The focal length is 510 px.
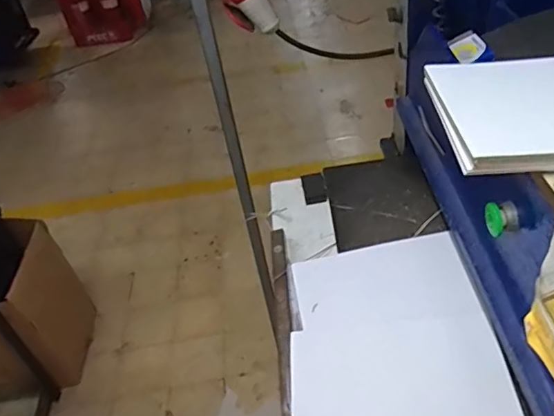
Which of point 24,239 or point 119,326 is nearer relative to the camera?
point 24,239

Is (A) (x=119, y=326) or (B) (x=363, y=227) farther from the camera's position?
(A) (x=119, y=326)

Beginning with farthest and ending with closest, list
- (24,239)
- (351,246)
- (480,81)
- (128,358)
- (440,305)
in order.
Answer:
(128,358)
(24,239)
(351,246)
(440,305)
(480,81)

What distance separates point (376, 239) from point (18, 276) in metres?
1.26

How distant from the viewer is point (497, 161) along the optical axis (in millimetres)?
502

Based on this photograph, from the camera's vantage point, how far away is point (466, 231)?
28.22 inches

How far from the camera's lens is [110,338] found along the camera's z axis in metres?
2.08

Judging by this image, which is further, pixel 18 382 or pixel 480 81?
pixel 18 382

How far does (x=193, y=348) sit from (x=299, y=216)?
45.34 inches

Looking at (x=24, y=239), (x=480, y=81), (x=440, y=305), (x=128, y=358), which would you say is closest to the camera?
(x=480, y=81)

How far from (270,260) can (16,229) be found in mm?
1255

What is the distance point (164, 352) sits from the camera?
1995mm

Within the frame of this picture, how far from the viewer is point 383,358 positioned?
0.81 meters

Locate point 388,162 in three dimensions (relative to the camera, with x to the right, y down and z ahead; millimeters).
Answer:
(242, -99, 1090)

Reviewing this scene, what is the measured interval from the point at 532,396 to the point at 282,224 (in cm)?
55.2

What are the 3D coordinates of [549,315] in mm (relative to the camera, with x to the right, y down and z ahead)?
(280, 111, 506)

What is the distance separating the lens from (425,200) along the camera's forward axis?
0.96m

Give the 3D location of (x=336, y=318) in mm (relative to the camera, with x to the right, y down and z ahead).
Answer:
(97, 180, 838)

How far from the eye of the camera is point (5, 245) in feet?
5.71

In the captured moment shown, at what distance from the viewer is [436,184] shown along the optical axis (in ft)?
2.69

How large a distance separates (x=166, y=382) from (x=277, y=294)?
4.099 ft

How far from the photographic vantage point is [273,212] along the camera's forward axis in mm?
1025

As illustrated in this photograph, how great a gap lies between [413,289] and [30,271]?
137.8 centimetres
